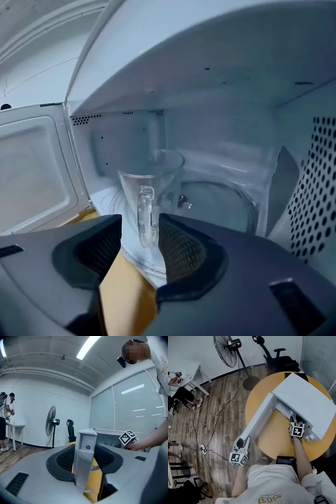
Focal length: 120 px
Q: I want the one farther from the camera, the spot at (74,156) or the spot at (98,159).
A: The spot at (98,159)
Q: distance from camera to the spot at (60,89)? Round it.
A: 111 centimeters
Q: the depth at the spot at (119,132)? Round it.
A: 25 centimeters
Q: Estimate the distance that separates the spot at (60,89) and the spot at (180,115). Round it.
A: 218 centimeters
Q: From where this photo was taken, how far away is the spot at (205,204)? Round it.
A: 22 centimeters
